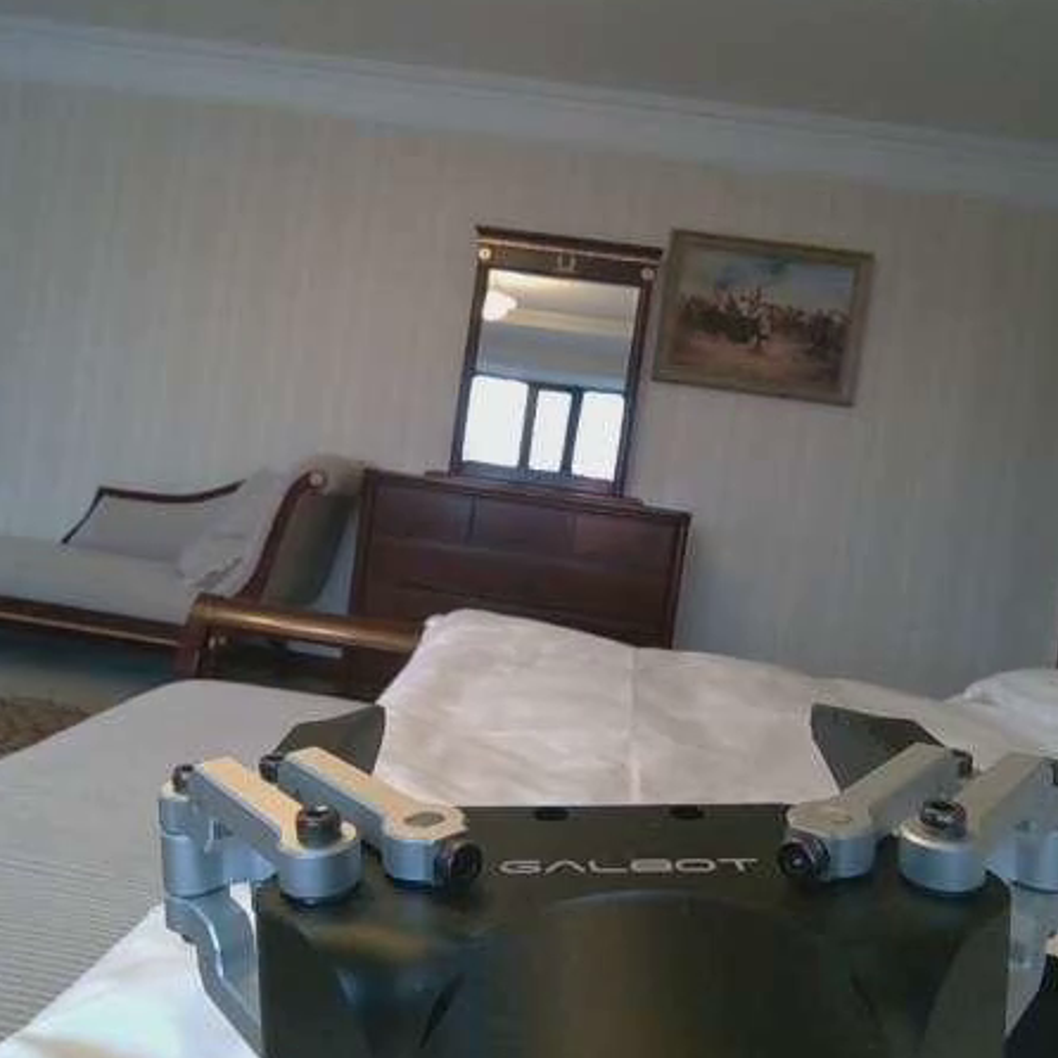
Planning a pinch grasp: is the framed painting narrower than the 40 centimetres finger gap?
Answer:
no
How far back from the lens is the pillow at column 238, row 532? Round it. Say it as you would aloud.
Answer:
three hundred twenty-four centimetres
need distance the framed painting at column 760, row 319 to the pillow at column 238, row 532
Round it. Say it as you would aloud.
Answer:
two hundred eleven centimetres
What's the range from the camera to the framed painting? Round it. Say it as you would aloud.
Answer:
three hundred sixty-six centimetres
